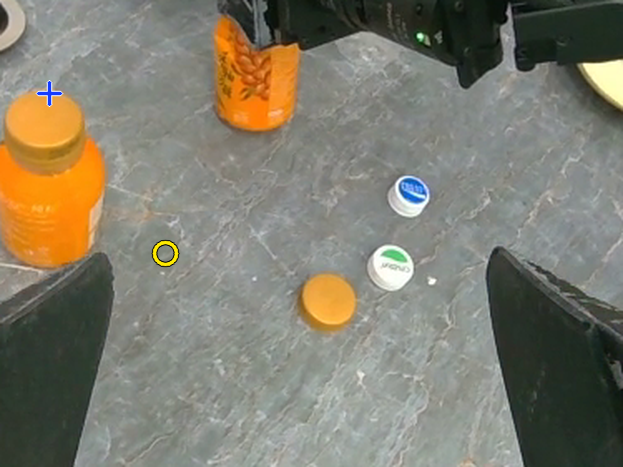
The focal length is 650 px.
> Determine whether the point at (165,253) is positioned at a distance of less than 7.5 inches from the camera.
No.
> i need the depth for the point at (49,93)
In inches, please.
13.4 inches.
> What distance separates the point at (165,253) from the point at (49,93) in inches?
5.6 inches.
